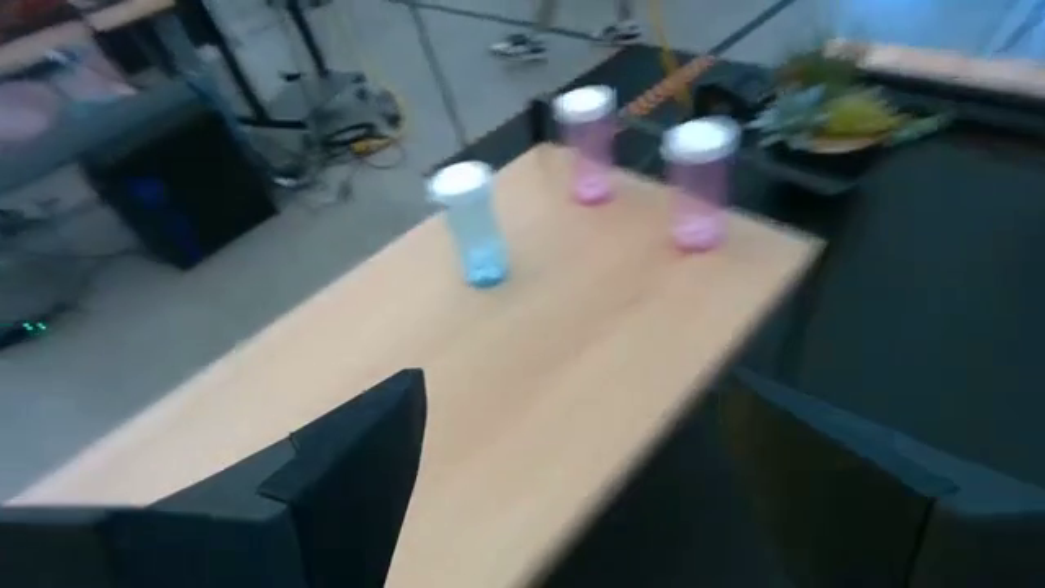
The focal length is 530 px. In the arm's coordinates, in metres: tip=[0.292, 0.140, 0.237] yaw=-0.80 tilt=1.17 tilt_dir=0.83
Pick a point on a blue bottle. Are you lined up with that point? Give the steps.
Blue bottle: pixel (469, 227)
Going straight down, the gripper lands at: (596, 565)
Offset right in the image ≈ -0.045 m
Offset up in the image ≈ 0.140 m
Image right, in the arm's axes = (cos(yaw), sin(yaw)) = (cos(-0.80), sin(-0.80)) = (0.697, -0.717)
Image up, in the arm's axes = (-sin(yaw), cos(yaw)) = (0.717, 0.697)
Move = offset right · image right + offset up · image up = -0.045 · (0.697, -0.717) + 0.140 · (0.717, 0.697) = (0.069, 0.130) m
Goal = tip + move = (0.292, 0.140) + (0.069, 0.130) = (0.361, 0.270) m
Distance to move = √(0.069² + 0.130²) = 0.147 m
Lined up (within 0.02 m)? 0.147 ≥ 0.02, so no
